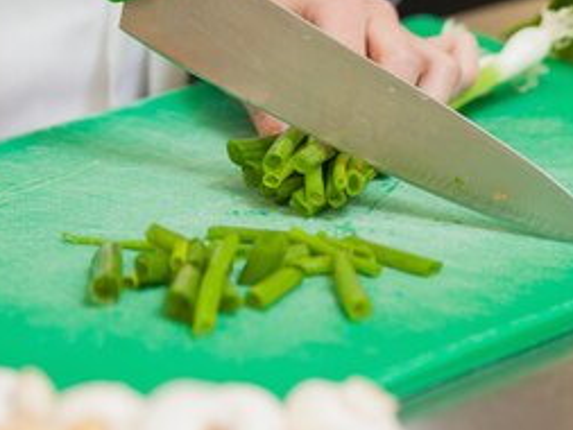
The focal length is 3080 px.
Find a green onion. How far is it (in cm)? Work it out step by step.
Position in the image: (214, 286)
Opposite edges: (198, 336), (229, 236)
Apparent size = √((229 − 198)² + (336 − 236)²) = 105 px
Real size ≈ 4.7 cm
Depth = focal length × real size ÷ apparent size = 3080 × 4.7 ÷ 105 = 137.9 cm
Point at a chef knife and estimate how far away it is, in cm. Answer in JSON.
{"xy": [293, 64], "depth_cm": 154.9}
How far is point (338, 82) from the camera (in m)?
1.539
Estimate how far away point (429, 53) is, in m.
1.635
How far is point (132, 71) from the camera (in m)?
1.806
